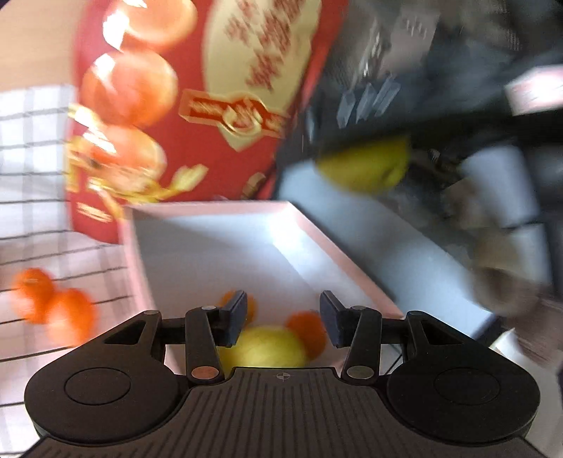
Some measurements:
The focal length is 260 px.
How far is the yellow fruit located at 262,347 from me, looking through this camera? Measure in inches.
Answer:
The yellow fruit located at 262,347 sits about 6.2 inches away.
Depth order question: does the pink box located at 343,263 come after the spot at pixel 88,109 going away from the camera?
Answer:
Yes.
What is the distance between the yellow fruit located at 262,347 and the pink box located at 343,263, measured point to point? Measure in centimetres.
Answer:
approx 14.3 centimetres
